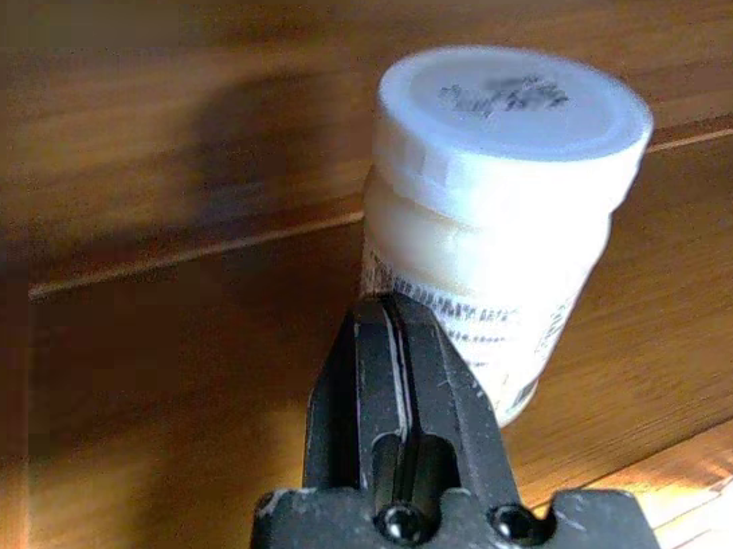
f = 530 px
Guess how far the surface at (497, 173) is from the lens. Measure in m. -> 0.090 metres.
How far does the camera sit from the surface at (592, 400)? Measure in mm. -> 175 millimetres.
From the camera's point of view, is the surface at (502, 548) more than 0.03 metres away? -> Yes.
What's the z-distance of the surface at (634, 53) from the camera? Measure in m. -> 0.254 metres.
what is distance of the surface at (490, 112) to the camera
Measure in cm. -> 10.2 centimetres.
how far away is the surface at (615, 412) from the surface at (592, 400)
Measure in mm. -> 8 millimetres.
